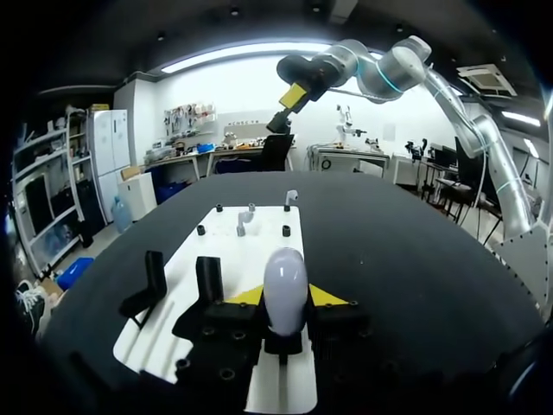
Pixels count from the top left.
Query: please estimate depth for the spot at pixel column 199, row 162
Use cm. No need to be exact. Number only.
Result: 273
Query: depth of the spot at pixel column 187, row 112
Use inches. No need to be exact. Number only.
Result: 100
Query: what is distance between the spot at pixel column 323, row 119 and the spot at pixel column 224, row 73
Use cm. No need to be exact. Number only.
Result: 197
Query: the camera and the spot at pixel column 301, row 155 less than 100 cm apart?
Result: no
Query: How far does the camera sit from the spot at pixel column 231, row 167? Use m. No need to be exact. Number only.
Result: 2.29
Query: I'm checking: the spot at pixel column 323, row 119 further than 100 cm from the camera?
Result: yes
